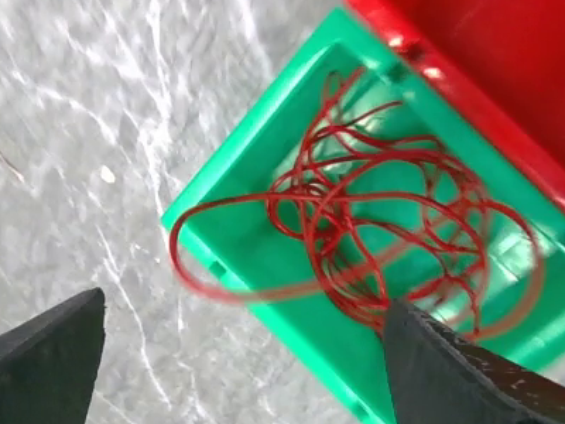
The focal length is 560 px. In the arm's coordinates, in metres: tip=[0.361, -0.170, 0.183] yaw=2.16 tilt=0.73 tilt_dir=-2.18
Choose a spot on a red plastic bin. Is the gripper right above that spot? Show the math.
Red plastic bin: pixel (557, 16)
Going straight down, the gripper lands at: (342, 218)
Gap right in the image ~ 0.092 m
Gap up in the image ~ 0.096 m
Image right, in the arm's axes = (cos(yaw), sin(yaw)) = (cos(2.16), sin(2.16)) = (-0.556, 0.831)
Image up, in the arm's axes = (-sin(yaw), cos(yaw)) = (-0.831, -0.556)
Move = gap right * image right + gap up * image up = 0.092 * (-0.556, 0.831) + 0.096 * (-0.831, -0.556) = (-0.131, 0.023) m
Goal = tip + move = (0.361, -0.170) + (-0.131, 0.023) = (0.230, -0.147) m
Distance to move = sqrt((-0.131)**2 + 0.023**2) = 0.133 m
Lined up (within 0.02 m)? 0.133 >= 0.02, so no
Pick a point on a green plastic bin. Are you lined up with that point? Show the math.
Green plastic bin: pixel (233, 239)
Going straight down, the gripper lands at: (342, 218)
Gap right in the image ~ -0.043 m
Gap up in the image ~ -0.006 m
Image right, in the arm's axes = (cos(yaw), sin(yaw)) = (cos(2.16), sin(2.16)) = (-0.556, 0.831)
Image up, in the arm's axes = (-sin(yaw), cos(yaw)) = (-0.831, -0.556)
Move = gap right * image right + gap up * image up = -0.043 * (-0.556, 0.831) + (-0.006) * (-0.831, -0.556) = (0.029, -0.032) m
Goal = tip + move = (0.361, -0.170) + (0.029, -0.032) = (0.390, -0.202) m
Distance to move = sqrt(0.029**2 + (-0.032)**2) = 0.043 m
Lined up (within 0.02 m)? 0.043 >= 0.02, so no
